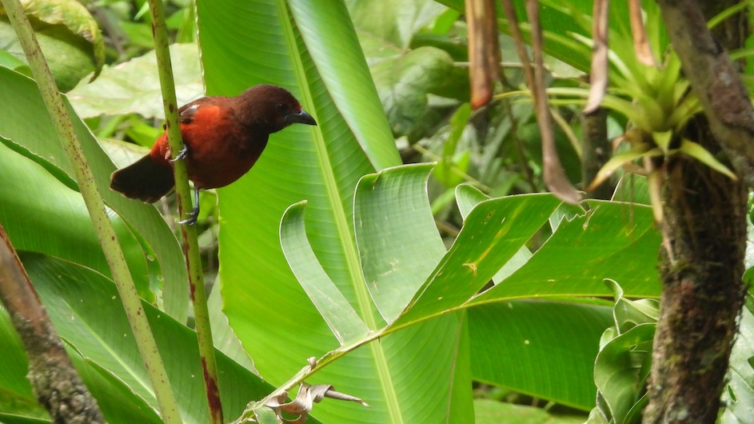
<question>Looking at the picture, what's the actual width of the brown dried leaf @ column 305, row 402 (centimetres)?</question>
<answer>About 3 centimetres</answer>
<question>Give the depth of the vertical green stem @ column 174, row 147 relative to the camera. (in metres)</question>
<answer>About 1.13 metres</answer>
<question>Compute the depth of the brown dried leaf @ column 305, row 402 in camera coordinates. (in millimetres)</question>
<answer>About 1001 millimetres</answer>
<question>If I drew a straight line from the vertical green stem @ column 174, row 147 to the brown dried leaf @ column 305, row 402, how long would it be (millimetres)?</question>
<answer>About 245 millimetres</answer>
